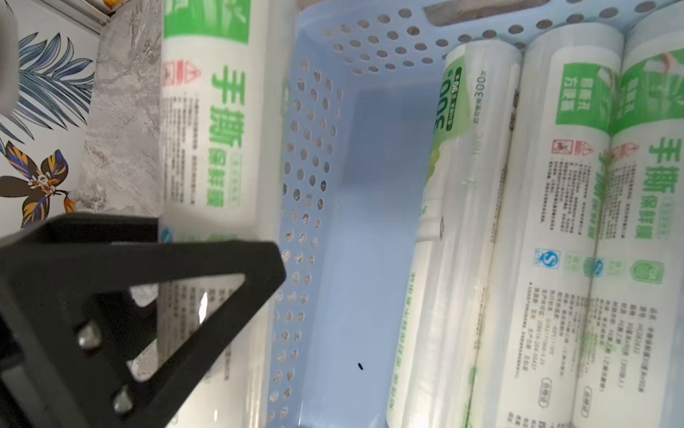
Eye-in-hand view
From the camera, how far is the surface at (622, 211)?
~0.178 m
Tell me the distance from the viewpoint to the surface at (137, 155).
~0.519 m
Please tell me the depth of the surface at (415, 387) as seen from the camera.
~0.207 m
